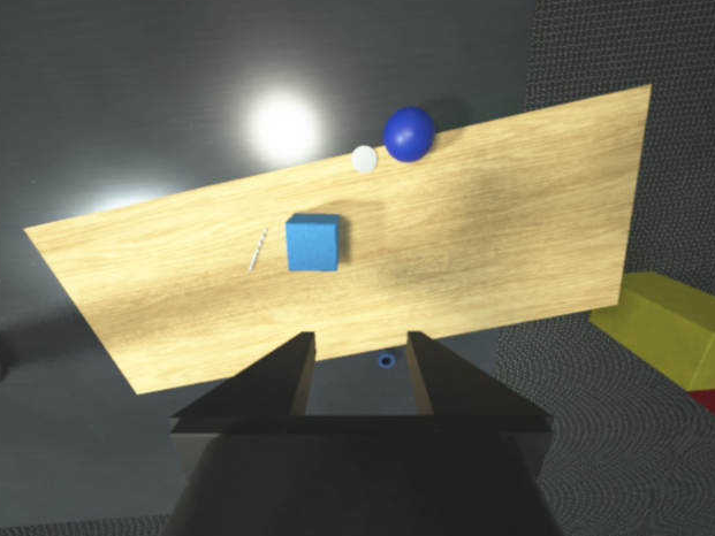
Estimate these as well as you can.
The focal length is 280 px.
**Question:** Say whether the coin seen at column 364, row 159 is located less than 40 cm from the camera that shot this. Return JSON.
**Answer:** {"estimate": true}

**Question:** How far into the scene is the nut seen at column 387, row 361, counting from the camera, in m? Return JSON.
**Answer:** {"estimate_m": 0.349}

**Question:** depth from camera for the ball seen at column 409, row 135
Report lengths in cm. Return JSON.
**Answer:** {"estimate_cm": 21.7}

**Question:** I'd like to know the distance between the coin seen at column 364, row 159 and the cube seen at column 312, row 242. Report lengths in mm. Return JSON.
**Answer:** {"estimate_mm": 91}

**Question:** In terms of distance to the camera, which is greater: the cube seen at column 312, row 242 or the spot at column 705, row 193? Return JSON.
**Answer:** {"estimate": "spot at column 705, row 193"}

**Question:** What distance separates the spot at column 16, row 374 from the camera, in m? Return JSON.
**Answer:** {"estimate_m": 0.354}

